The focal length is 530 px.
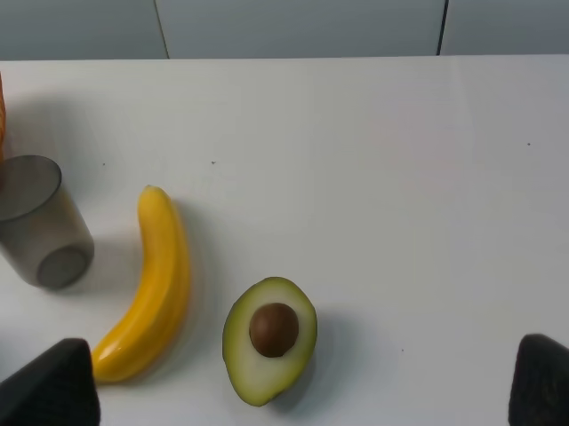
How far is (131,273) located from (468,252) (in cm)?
28.6

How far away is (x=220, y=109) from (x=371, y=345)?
1.062 ft

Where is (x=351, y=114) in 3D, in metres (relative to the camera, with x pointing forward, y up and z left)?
(0.583, 0.111, -0.076)

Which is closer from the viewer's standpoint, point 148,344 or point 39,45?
point 148,344

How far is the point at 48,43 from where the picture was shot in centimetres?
79.2

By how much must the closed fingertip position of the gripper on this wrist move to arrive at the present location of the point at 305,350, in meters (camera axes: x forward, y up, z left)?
(0.253, -0.062, -0.012)

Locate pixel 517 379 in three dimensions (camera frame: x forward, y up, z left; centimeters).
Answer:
(11.5, -3.5, -5.0)

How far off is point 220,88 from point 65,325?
0.33 m

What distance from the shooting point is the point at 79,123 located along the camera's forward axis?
0.59 m

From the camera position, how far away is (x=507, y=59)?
638 mm

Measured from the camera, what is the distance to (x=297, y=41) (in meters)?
0.76

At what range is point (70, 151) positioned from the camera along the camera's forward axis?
56.4cm

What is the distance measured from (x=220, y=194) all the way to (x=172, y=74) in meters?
0.22

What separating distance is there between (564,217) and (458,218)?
90 mm

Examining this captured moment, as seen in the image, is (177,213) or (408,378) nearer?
(408,378)

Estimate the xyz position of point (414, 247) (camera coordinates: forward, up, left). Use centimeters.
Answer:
(46.1, -2.6, -11.4)

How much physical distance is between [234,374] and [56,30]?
62.8 cm

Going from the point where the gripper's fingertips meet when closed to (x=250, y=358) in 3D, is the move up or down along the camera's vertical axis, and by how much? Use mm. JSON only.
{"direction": "down", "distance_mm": 66}

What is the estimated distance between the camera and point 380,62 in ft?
2.12

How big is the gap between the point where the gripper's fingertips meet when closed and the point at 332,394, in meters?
0.28

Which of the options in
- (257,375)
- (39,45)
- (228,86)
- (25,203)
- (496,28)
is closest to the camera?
(257,375)

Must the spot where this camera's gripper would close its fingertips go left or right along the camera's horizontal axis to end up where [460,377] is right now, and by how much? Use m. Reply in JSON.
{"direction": "right", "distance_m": 0.122}

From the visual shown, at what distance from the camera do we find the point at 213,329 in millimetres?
417

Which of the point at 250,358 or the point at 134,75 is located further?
the point at 134,75

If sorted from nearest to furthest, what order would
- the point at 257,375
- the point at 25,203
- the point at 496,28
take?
the point at 257,375
the point at 25,203
the point at 496,28

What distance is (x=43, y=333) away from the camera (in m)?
0.42

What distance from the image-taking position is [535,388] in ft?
0.35
